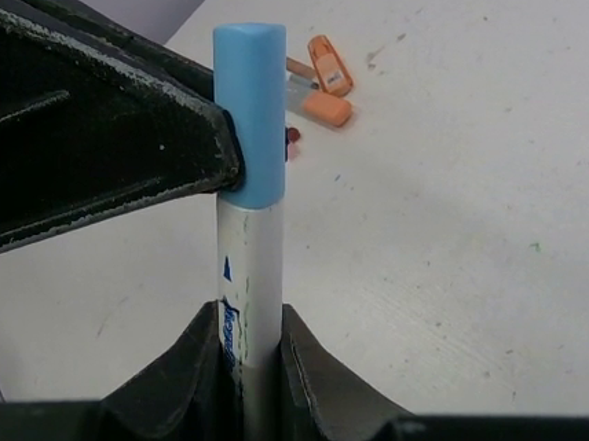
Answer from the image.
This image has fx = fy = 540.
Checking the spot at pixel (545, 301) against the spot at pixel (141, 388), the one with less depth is the spot at pixel (141, 388).
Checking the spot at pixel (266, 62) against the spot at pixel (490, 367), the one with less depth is the spot at pixel (266, 62).
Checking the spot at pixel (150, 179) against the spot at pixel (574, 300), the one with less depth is the spot at pixel (150, 179).
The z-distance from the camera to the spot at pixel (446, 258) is 0.368 m.
